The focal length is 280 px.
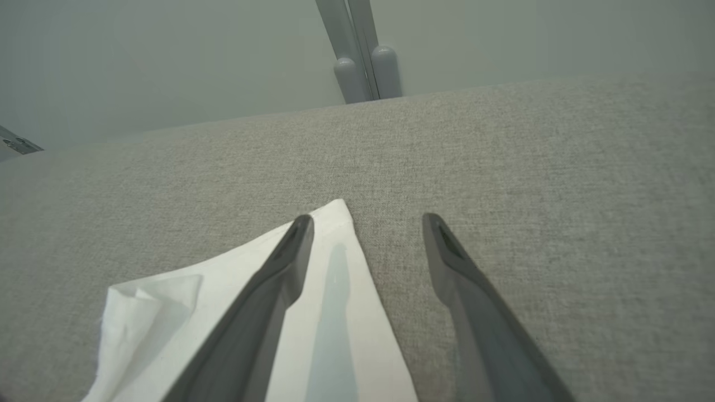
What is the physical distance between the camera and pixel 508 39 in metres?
0.367

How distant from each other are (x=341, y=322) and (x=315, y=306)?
1.4cm

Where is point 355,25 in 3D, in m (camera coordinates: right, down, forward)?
(-0.001, -0.242, 0.383)

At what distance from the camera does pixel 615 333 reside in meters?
0.089

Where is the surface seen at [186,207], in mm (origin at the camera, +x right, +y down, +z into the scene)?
(-107, 6, 172)

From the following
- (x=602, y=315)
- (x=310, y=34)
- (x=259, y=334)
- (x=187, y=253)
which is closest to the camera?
(x=259, y=334)

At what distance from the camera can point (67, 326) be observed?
0.466 feet

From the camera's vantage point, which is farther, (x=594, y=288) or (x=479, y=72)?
(x=479, y=72)

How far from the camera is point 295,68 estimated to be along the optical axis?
1.478 feet

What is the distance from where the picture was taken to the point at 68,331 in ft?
0.460

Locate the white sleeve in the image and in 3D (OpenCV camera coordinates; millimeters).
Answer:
(335, 312), at (-9, 47, 114)

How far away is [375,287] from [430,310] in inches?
0.94

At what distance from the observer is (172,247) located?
15.5cm

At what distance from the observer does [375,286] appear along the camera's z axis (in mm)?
117

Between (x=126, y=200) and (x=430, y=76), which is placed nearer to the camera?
(x=126, y=200)

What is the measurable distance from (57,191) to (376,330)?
29.1 centimetres

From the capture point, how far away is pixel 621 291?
95mm

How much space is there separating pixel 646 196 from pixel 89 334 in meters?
0.274
